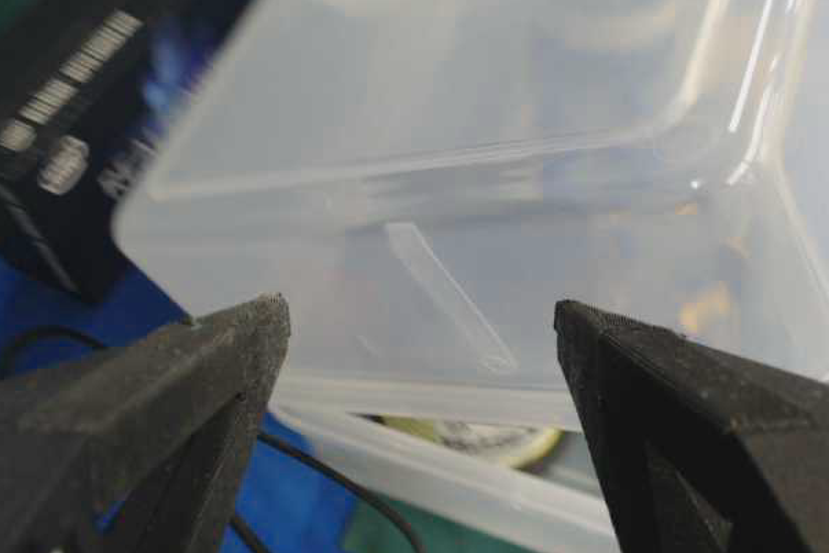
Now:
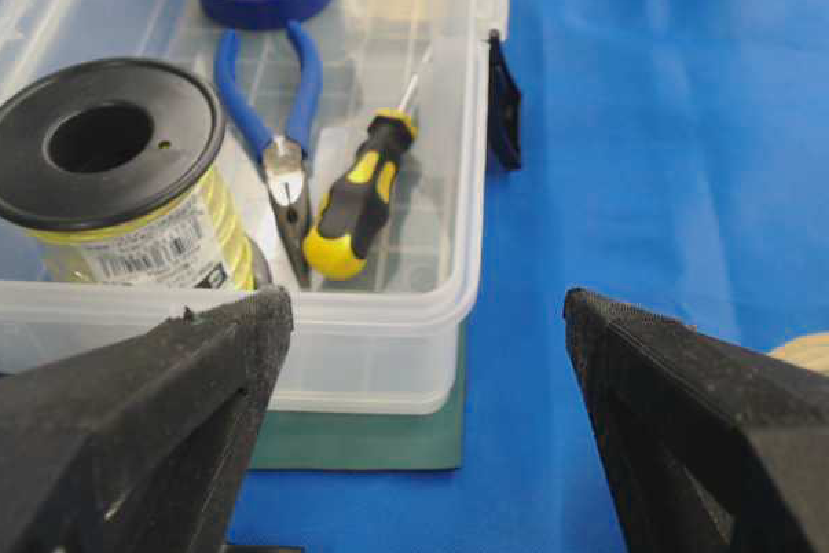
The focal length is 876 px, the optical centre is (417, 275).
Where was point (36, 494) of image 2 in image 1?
on the gripper
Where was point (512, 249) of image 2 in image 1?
hidden
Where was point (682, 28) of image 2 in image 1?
out of view
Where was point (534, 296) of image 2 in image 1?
out of view
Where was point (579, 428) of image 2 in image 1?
out of view
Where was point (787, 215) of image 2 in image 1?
out of view
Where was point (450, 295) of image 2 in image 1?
out of view
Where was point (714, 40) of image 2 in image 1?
out of view
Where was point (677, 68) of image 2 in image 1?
out of view
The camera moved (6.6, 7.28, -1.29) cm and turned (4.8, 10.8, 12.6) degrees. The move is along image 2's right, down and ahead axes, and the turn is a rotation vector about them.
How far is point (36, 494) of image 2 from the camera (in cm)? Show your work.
Match in image 1: it moves with the camera, so can't triangulate
Estimated depth ≈ 8.9 cm
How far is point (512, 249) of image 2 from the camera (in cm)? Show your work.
Match in image 1: hidden, so can't triangulate
Estimated depth ≈ 37.4 cm
